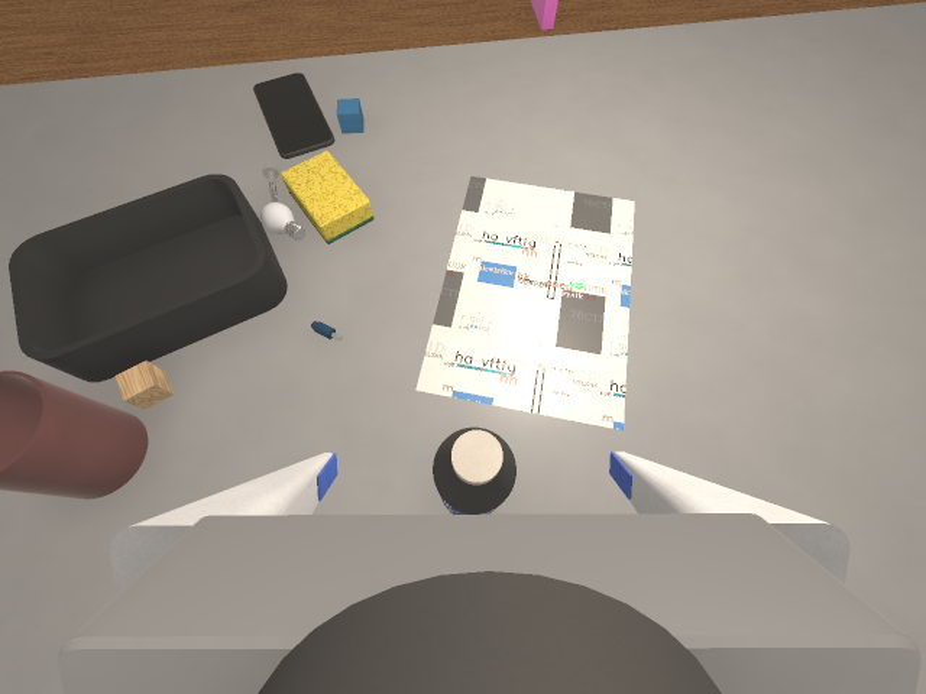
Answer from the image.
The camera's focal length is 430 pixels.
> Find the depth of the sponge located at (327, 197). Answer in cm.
50 centimeters.
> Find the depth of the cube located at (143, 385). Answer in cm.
41 centimeters.
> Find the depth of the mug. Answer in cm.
33 centimeters.
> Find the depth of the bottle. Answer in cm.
25 centimeters.
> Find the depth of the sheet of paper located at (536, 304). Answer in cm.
48 centimeters.
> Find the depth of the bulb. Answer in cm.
49 centimeters.
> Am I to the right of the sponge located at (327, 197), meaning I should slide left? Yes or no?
Yes.
